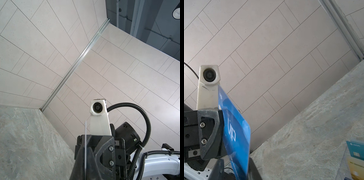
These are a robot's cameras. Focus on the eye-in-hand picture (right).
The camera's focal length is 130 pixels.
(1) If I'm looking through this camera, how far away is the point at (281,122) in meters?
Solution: ~0.750 metres
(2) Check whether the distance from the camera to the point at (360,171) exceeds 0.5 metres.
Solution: No
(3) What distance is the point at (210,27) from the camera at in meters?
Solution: ~0.570 metres
